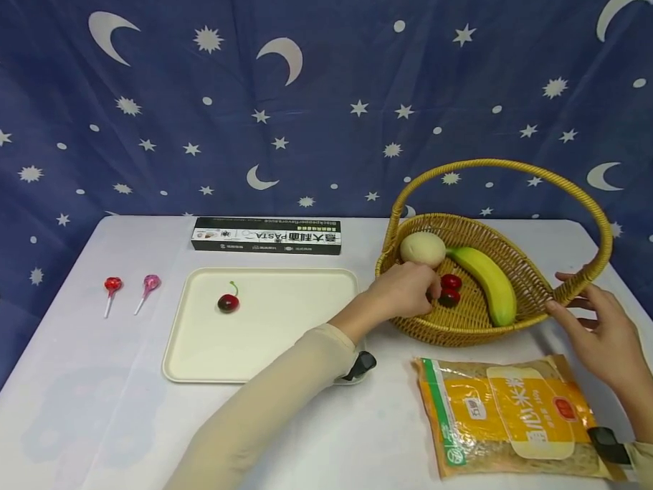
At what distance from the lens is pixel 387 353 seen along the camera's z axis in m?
0.542

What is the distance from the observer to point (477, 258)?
0.615m

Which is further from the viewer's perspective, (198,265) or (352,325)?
(198,265)

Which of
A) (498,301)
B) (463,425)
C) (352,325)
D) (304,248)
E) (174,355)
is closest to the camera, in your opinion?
(352,325)

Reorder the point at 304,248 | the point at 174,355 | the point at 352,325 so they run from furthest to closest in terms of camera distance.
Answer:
the point at 304,248 > the point at 174,355 > the point at 352,325

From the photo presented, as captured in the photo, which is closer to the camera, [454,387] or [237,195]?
[454,387]

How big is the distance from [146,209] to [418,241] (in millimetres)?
541

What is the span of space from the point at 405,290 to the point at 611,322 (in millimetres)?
251

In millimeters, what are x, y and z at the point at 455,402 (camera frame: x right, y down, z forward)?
(168, 231, 472)

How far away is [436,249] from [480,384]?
233mm

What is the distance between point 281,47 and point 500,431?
0.605 m

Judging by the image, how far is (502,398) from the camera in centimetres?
46.9

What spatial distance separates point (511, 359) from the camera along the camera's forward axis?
1.773 feet

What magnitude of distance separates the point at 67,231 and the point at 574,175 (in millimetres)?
967

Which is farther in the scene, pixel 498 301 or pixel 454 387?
pixel 498 301

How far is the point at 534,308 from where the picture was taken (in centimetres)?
57.6

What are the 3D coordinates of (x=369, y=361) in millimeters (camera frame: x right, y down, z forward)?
(53, 164, 445)

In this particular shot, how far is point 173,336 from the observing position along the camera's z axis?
522 millimetres

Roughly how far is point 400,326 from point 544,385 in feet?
0.646

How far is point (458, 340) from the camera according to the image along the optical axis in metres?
0.520

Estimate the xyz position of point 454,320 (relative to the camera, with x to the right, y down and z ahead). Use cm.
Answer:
(20.3, 13.5, 57.6)

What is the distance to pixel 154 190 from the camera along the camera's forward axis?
632 millimetres

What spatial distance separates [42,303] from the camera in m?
0.541
